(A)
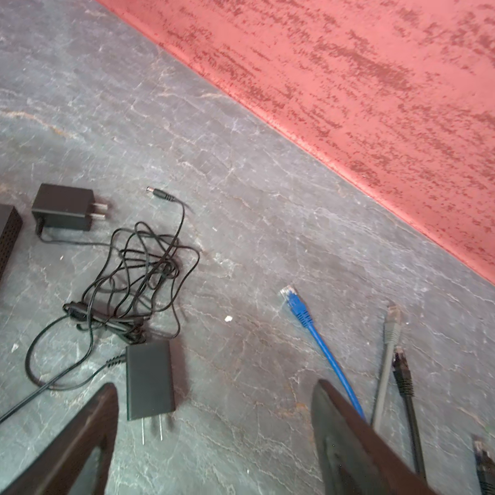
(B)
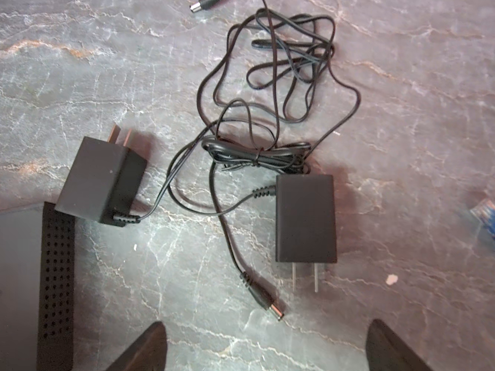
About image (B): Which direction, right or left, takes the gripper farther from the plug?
right
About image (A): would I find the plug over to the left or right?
left
